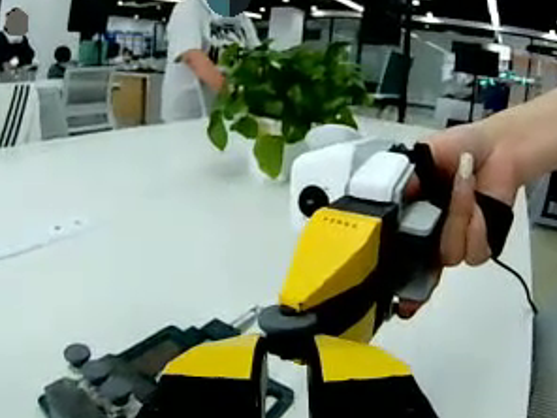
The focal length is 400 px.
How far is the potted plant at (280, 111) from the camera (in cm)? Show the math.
Real size ≈ 27.9 cm
Edges: (213, 111), (350, 111)
Apparent size = 350 − 213 = 137 px
Depth = focal length × real size / apparent size = 400 × 27.9 / 137 = 81.5 cm
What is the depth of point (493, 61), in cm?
408.4
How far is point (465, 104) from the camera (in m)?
4.908
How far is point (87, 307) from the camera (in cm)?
36.1
